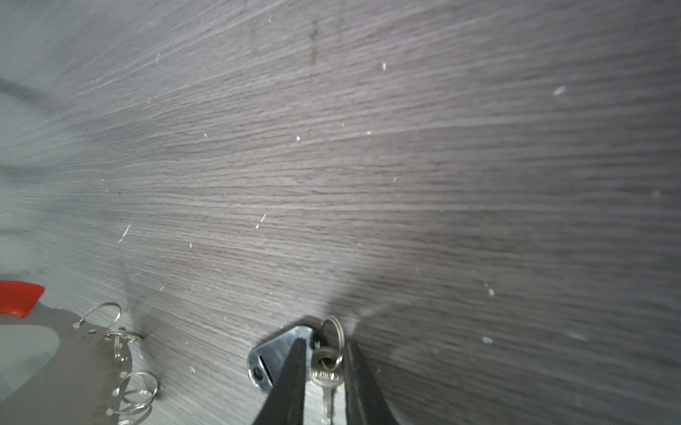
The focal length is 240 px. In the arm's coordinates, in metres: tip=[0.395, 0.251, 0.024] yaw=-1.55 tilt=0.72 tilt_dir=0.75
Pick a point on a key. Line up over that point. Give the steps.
Key: at (325, 378)
Going straight down, the gripper lands at: (326, 347)
Gap right in the picture: about 0.000 m
Gap up in the picture: about -0.011 m
Picture right, in the arm's axes = (cos(yaw), sin(yaw)) = (cos(-1.55), sin(-1.55)) = (0.021, -1.000)
Picture up, in the arm's axes = (-sin(yaw), cos(yaw)) = (1.000, 0.021)
Move = gap right * picture right + gap up * picture up = 0.000 * (0.021, -1.000) + (-0.011) * (1.000, 0.021) = (-0.011, 0.000) m
New position = tip + move = (0.395, 0.251) + (-0.011, 0.000) = (0.384, 0.251) m
Distance to move = sqrt((-0.011)^2 + 0.000^2) = 0.011 m
Lined up to begin with (within 0.02 m)? 0.011 < 0.02, so yes
